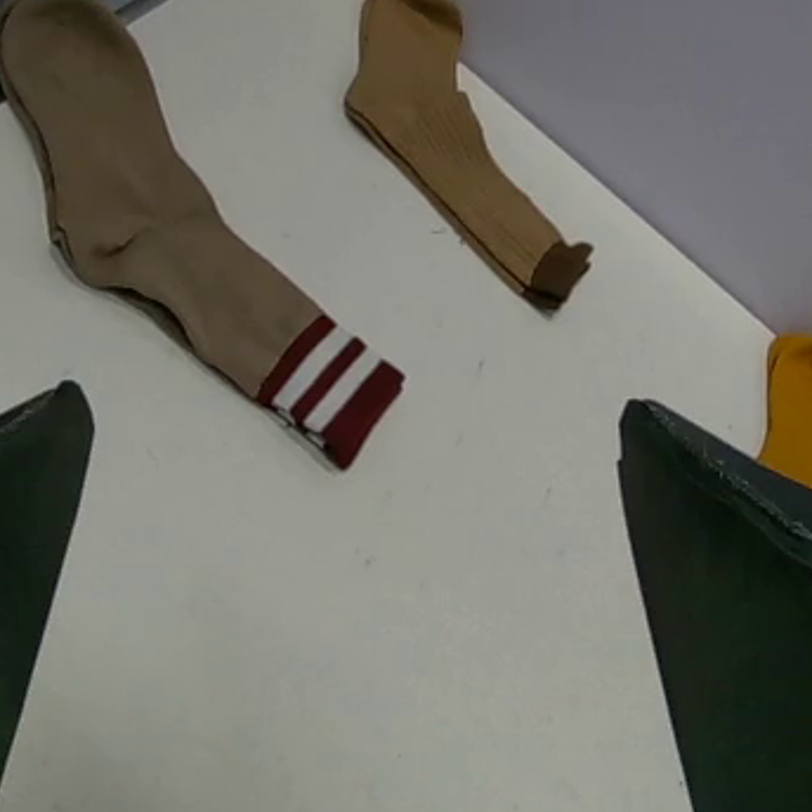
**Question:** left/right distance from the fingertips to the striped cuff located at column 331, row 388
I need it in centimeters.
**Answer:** The left/right displacement of the striped cuff located at column 331, row 388 relative to the tool tip is 2.7 cm to the left.

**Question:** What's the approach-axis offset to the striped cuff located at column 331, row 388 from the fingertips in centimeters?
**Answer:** In the pointing direction, the distance still to close between the jaws and the striped cuff located at column 331, row 388 is 19.6 cm.

